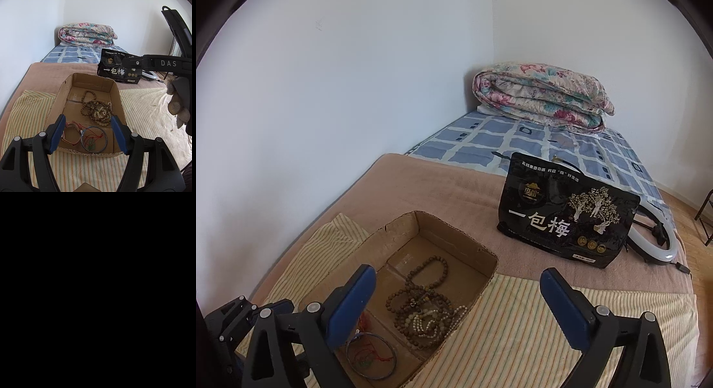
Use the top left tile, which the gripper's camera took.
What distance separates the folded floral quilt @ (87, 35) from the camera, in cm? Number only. 92.9
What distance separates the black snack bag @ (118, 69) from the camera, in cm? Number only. 42.8
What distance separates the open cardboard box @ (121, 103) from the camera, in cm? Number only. 25.1
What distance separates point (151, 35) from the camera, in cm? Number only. 136.5
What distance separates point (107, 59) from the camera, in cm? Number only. 39.8
